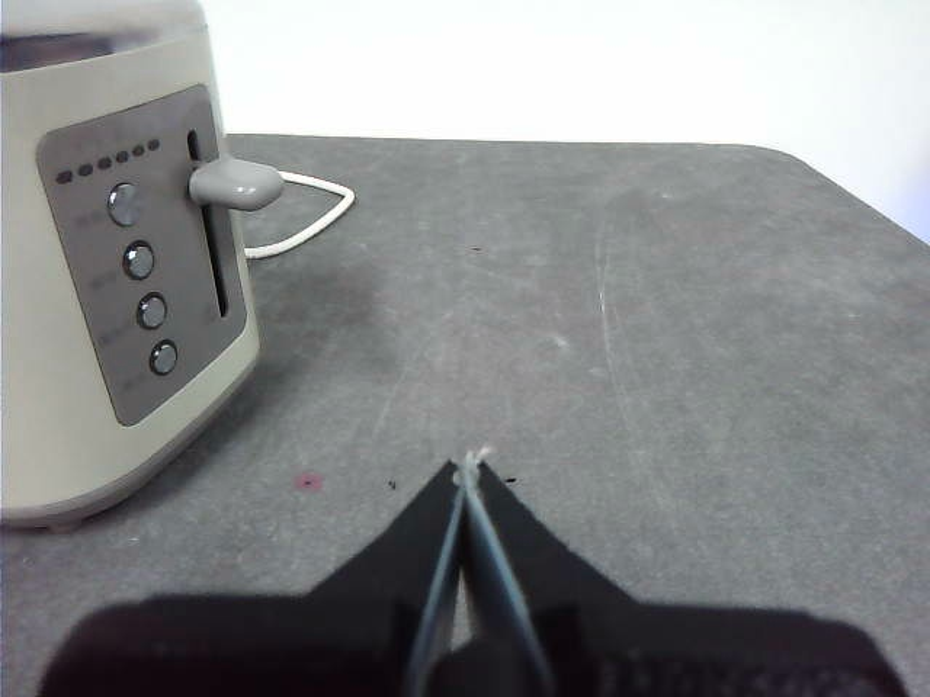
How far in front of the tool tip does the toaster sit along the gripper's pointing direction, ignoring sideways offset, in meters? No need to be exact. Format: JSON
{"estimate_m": 0.11}

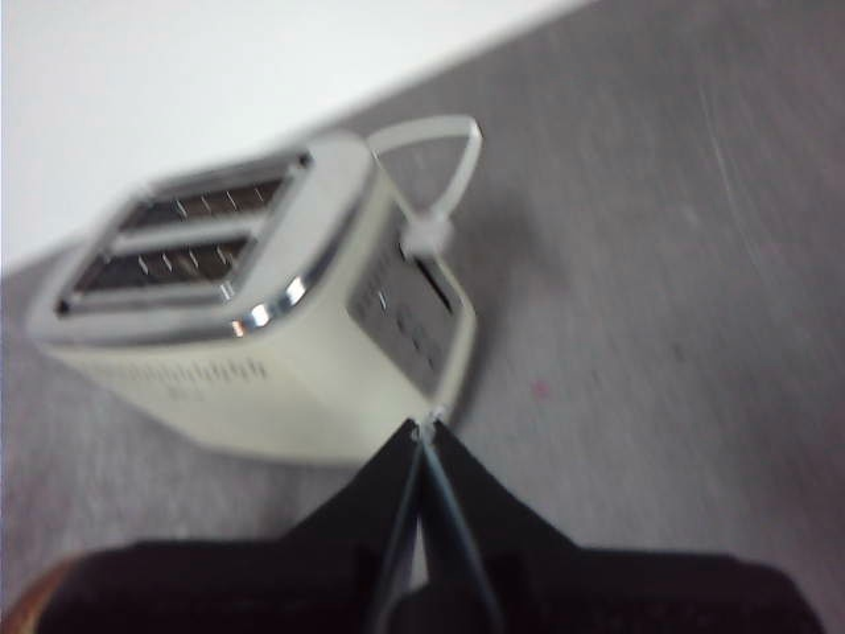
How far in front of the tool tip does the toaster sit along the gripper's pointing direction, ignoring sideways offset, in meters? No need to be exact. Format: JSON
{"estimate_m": 0.15}

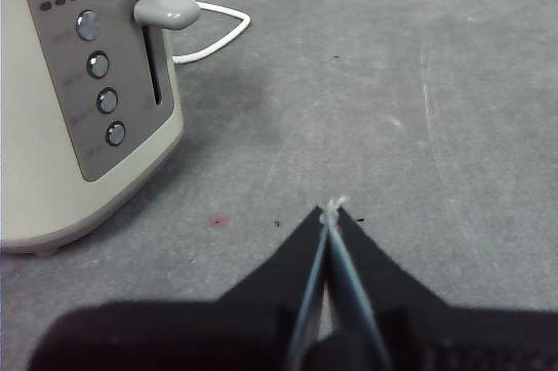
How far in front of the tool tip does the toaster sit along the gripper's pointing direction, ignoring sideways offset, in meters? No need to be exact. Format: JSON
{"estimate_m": 0.11}

